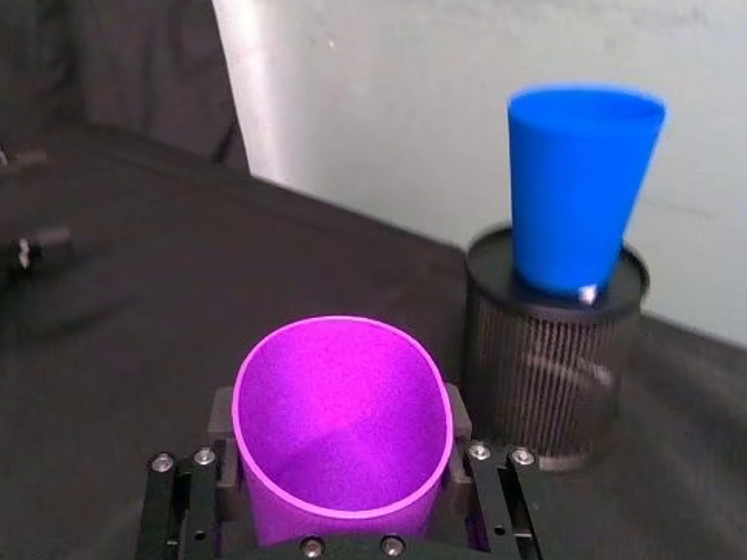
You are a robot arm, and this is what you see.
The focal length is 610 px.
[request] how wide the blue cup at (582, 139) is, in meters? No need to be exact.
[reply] 0.05 meters.
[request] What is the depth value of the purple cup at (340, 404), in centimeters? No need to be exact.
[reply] 17 centimeters.
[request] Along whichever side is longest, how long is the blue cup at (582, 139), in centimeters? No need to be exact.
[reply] 10 centimeters.
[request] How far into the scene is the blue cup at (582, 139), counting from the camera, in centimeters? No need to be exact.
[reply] 24 centimeters.
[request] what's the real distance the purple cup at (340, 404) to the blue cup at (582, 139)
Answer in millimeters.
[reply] 145 millimeters.
